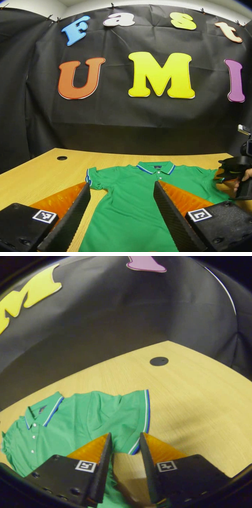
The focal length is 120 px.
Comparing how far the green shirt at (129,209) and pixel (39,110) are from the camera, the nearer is the green shirt at (129,209).
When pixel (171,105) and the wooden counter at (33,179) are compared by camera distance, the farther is pixel (171,105).
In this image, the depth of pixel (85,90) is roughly 24.2 inches.
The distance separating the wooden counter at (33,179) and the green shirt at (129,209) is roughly 13.7 inches.
